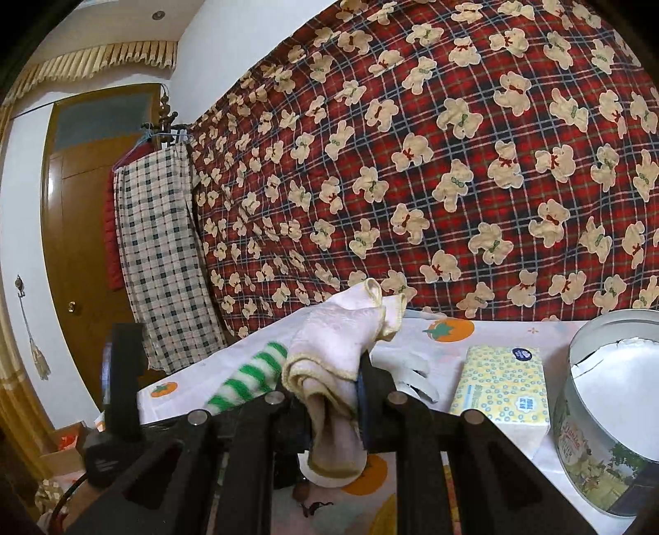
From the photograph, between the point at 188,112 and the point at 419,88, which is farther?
the point at 188,112

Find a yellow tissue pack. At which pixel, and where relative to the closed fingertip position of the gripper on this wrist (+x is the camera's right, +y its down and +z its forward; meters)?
(503, 387), offset (0.151, 0.056, 0.045)

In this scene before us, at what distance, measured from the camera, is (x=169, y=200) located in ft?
2.826

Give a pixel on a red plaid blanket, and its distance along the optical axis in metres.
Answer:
[453,165], 0.338 metres

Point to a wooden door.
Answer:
[82, 206]

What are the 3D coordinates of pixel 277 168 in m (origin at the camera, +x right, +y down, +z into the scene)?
(-0.140, -0.294, 0.585)

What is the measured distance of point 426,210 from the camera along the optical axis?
1.297 ft

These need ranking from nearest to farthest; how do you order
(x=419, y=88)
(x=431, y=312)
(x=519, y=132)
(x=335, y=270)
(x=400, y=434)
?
(x=400, y=434) → (x=519, y=132) → (x=419, y=88) → (x=431, y=312) → (x=335, y=270)

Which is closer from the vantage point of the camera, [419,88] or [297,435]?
[297,435]

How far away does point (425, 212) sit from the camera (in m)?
0.397

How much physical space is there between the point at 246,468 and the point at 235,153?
0.840 m

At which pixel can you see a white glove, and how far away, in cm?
(408, 371), 25.9 cm

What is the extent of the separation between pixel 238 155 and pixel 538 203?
0.779m

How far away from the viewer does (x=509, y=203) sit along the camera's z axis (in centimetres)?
30.4

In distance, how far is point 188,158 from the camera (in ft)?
2.840

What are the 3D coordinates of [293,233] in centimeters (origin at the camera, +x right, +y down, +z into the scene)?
(-9.9, -12.7, 62.2)

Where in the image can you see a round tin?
(597, 445)

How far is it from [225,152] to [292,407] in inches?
34.73

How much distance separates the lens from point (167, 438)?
0.052 metres

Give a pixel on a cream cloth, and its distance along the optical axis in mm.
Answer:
(338,350), 102 mm

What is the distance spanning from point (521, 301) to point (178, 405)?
2.018ft

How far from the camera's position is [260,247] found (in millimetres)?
812

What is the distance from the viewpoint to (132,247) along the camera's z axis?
81.2 centimetres
